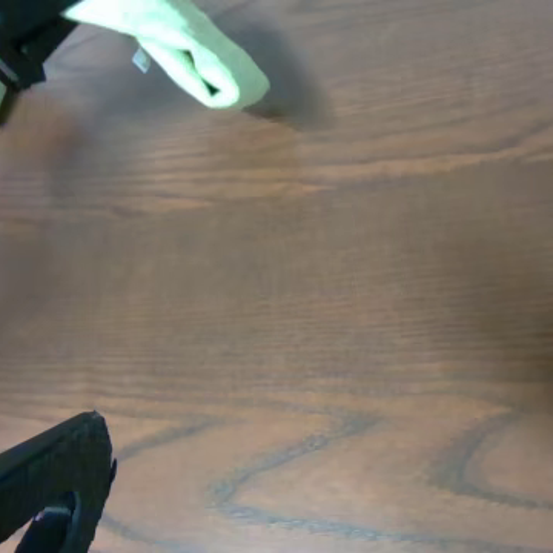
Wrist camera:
Is the light-green cloth at (214, 69) further left than the gripper is? Reply YES or NO.
Answer:
YES
tcp to the light-green cloth at (214, 69) along the approach axis, how far
Answer:
27.9 cm
In image space from the wrist cam, does the gripper go up or down toward the light-green cloth at (214, 69)?
Answer:
Up
